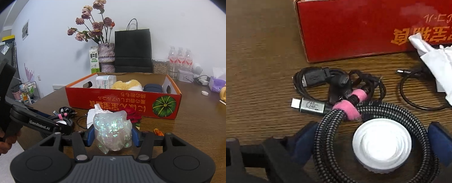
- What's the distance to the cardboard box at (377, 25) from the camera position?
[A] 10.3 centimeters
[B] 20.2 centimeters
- B
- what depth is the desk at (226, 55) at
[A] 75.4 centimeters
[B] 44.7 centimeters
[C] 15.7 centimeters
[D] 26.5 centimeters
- D
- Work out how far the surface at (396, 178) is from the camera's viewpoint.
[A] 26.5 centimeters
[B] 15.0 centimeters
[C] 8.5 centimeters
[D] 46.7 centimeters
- B
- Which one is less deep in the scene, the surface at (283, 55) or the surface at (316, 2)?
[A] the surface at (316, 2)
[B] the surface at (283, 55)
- A
